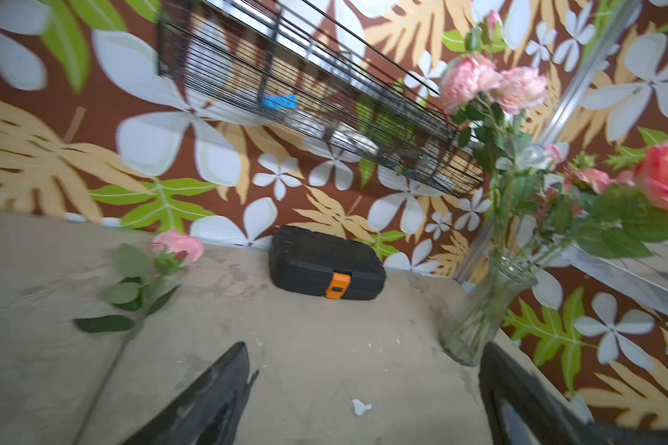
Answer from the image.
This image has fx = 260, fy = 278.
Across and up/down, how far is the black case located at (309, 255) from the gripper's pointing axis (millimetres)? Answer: It's 108 mm to the left and 207 mm down in the gripper's frame.
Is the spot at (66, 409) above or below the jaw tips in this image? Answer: In the image, the spot at (66, 409) is below the jaw tips.
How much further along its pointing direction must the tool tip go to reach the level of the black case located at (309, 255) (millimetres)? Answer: Something like 347 mm.
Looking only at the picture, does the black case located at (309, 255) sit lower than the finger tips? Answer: No.
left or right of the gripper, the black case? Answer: From what I can see, left.
